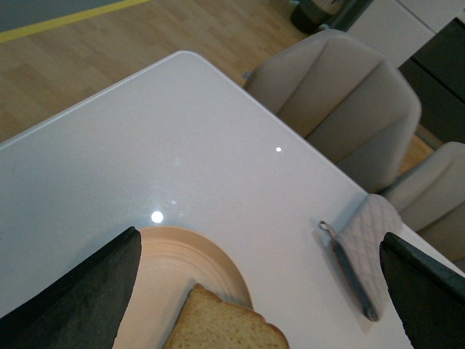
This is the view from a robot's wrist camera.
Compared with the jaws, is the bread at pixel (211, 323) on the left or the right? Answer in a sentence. From the hand's current position, the bread at pixel (211, 323) is to the left.
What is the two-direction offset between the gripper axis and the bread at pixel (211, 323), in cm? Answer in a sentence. To line the gripper up with the bread at pixel (211, 323) in its own frame, it should move 3.3 centimetres left and 23.8 centimetres down.
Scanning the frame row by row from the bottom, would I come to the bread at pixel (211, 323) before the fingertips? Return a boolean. True.
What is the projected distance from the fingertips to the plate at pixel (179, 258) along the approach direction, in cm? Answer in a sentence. For the fingertips to be even with the plate at pixel (179, 258), the arm must advance 20.3 centimetres.
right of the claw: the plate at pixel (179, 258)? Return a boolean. false
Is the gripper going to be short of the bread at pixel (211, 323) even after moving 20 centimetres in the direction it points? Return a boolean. false
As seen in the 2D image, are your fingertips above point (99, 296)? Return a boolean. True.
